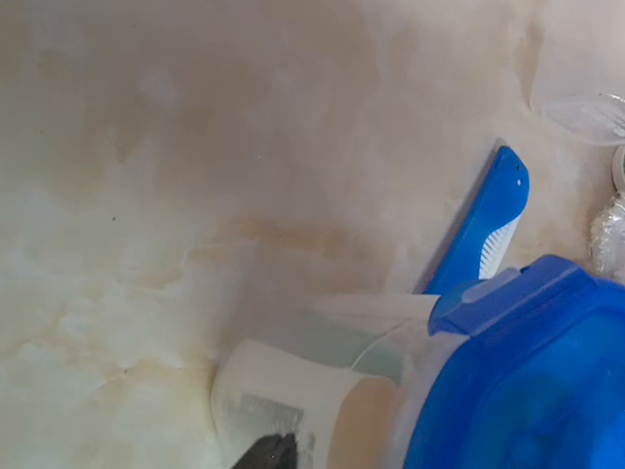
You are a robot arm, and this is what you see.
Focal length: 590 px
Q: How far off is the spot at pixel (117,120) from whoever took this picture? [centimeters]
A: I'd estimate 22.5 cm.
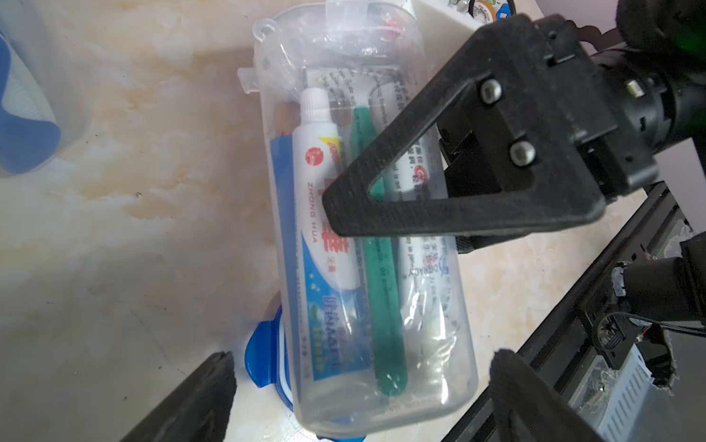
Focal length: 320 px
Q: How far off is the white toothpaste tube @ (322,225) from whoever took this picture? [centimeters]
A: I'd estimate 10.5 cm.
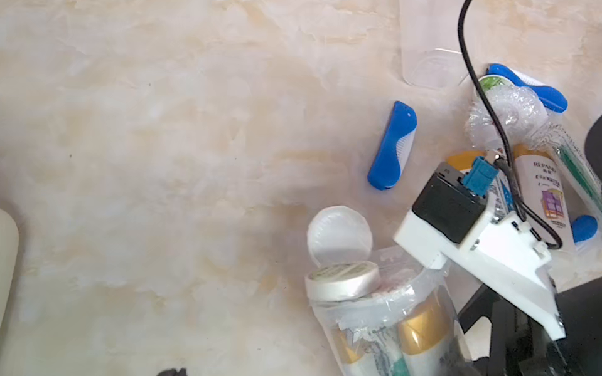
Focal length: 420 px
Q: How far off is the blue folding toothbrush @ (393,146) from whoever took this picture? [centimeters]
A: I'd estimate 40.5 cm.
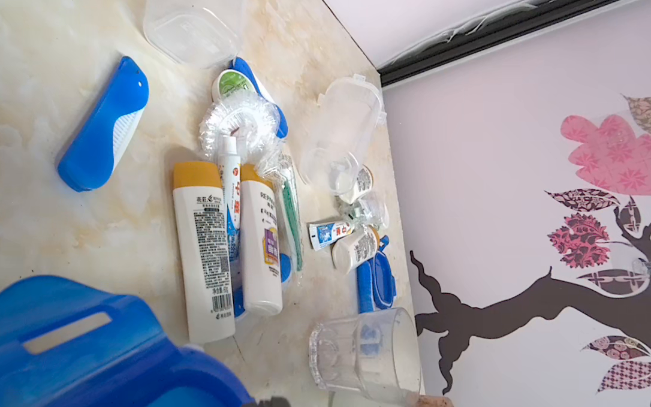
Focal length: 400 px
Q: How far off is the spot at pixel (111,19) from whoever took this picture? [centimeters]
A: I'd estimate 25.3 cm.
